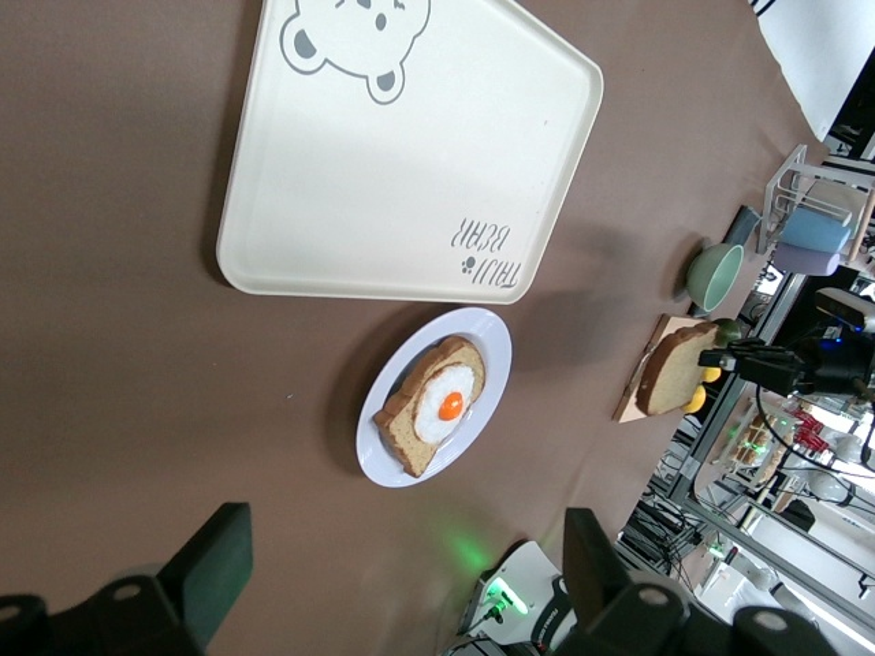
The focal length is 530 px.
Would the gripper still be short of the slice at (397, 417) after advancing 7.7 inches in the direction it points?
Yes.
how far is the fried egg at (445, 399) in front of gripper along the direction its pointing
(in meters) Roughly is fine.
0.37
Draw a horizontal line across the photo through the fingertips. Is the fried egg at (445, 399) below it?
No.
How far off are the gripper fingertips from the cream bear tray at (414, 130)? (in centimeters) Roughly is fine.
35
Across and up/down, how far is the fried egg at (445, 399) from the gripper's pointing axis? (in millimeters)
13 to the right, 38 down
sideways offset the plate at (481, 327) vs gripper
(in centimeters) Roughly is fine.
5 to the right
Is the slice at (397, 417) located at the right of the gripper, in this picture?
No.
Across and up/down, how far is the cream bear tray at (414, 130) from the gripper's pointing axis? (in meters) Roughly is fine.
0.01 to the left, 0.20 up
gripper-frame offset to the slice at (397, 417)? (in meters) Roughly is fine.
0.03 to the left, 0.05 down, 0.34 forward
